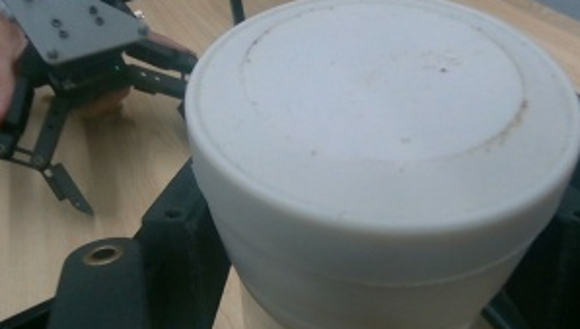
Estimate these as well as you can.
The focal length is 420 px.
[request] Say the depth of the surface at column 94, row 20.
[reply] 23.1 cm.
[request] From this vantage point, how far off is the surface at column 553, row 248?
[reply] 7.2 cm.
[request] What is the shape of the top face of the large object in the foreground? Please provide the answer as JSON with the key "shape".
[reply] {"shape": "round"}
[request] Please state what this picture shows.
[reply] The picture shows a white object with a flat, slightly stained top between dark gripper parts, with another mechanical gripper in the background.
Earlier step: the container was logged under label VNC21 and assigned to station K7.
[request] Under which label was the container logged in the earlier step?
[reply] Label VNC21
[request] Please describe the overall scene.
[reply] A large white item with brownish marks on its top occupies the foreground, with black gripper parts on either side of it. Behind it, at the upper left, a second black and grey mechanical gripper appears above a light wood-grain surface, with part of a person's hand visible beside it.
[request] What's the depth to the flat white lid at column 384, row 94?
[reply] 5.9 cm.
